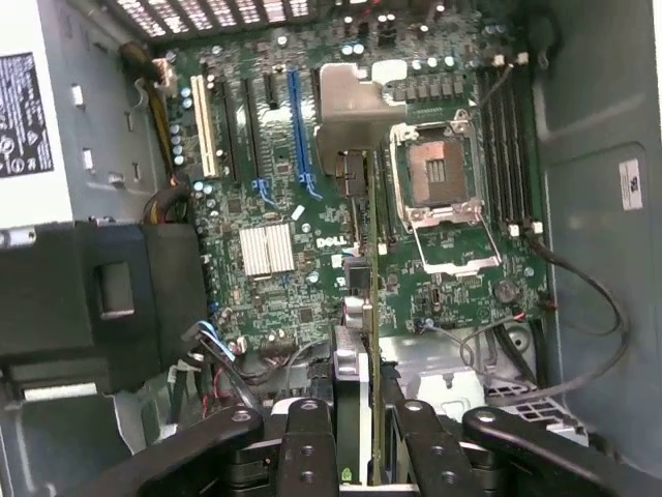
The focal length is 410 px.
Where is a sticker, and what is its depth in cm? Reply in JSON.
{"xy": [24, 137], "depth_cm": 22.1}
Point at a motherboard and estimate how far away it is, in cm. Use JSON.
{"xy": [283, 217], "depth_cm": 36.5}
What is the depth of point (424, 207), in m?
0.361
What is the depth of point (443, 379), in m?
0.293
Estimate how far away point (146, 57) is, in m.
0.296
